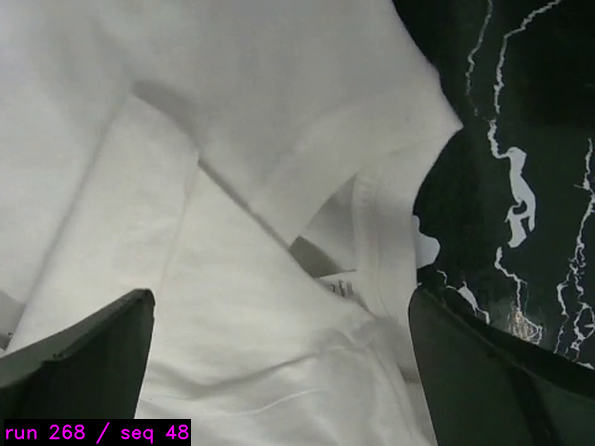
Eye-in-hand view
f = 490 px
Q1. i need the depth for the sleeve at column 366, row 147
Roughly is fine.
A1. 8 inches

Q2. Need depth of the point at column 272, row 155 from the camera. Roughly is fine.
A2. 8 inches

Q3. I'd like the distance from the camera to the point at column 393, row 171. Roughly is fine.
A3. 8 inches

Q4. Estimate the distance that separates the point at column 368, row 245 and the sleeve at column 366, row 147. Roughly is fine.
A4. 2 inches

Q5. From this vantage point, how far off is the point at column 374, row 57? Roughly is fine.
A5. 7 inches

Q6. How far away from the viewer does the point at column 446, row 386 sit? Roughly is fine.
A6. 5 inches

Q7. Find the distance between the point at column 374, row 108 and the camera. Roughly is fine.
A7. 8 inches

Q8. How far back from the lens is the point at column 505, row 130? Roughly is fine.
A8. 8 inches

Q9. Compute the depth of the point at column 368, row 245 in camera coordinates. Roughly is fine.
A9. 9 inches

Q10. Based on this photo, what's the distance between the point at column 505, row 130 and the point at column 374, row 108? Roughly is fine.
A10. 2 inches

